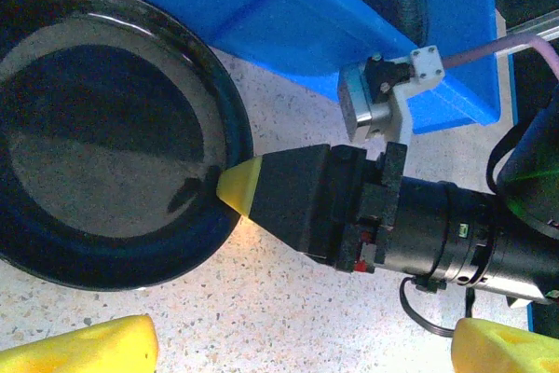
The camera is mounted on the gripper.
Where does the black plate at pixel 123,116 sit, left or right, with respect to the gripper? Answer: From what I can see, left.
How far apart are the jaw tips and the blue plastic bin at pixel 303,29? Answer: About 17.6 cm from the blue plastic bin.
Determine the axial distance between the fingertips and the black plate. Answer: Something like 12.3 cm.
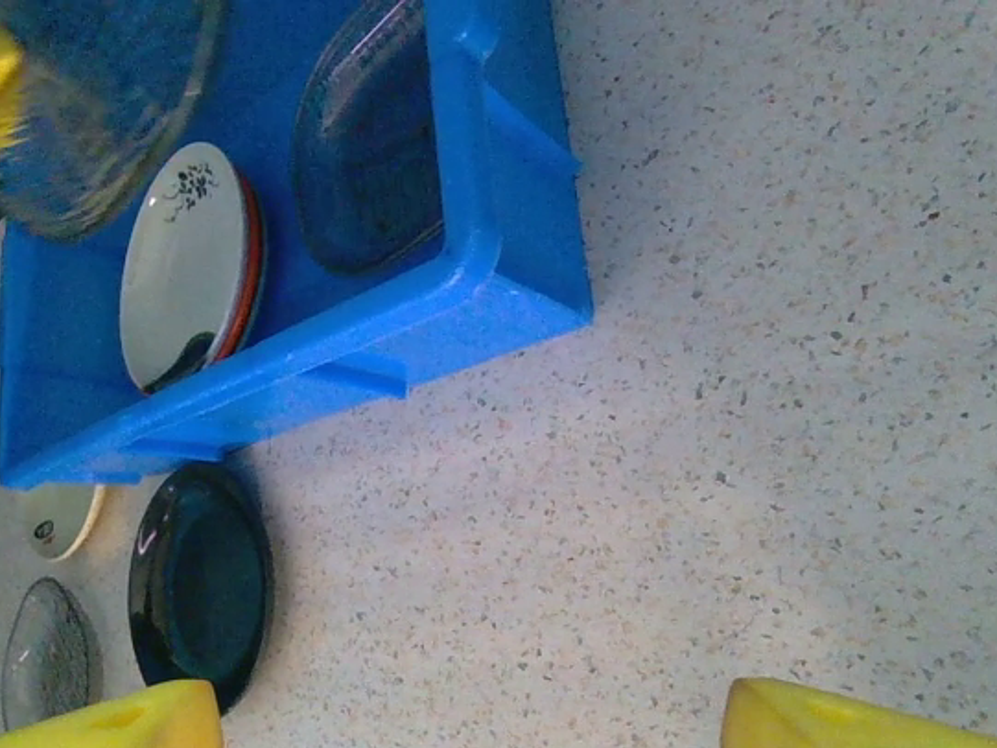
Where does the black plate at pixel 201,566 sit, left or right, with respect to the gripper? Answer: From what I can see, left.
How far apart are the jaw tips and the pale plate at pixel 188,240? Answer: About 42.9 cm from the pale plate at pixel 188,240.
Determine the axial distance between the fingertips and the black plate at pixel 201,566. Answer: Something like 29.2 cm.
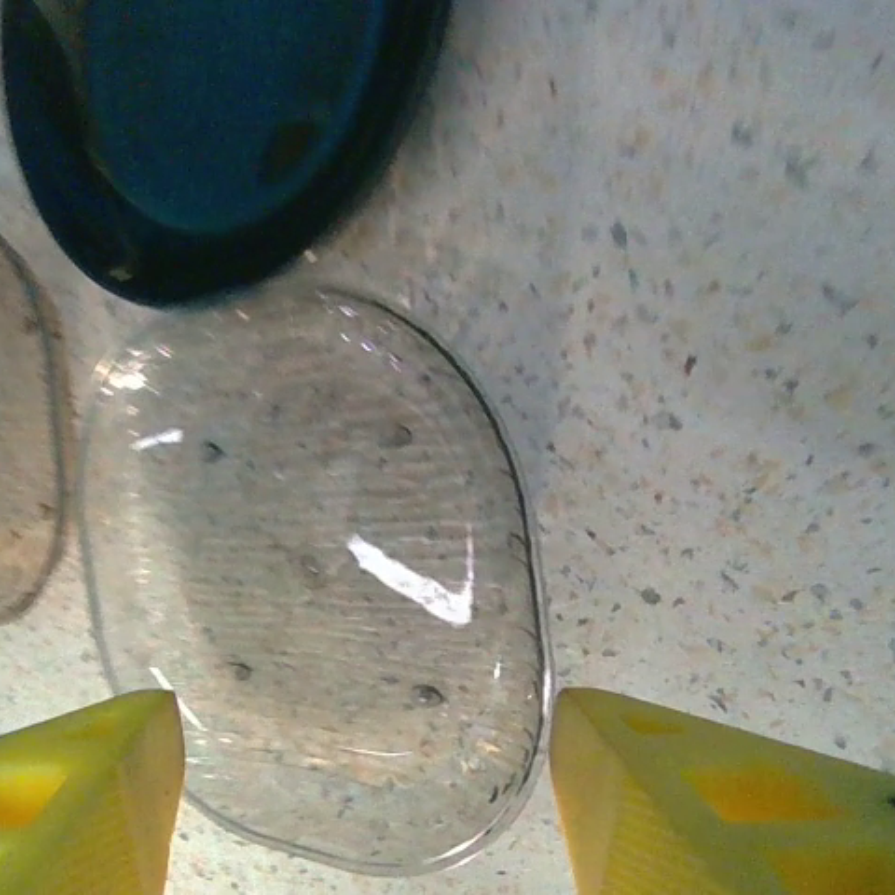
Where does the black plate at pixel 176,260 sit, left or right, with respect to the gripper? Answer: From what I can see, left.
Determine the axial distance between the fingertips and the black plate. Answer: Something like 12.6 cm.
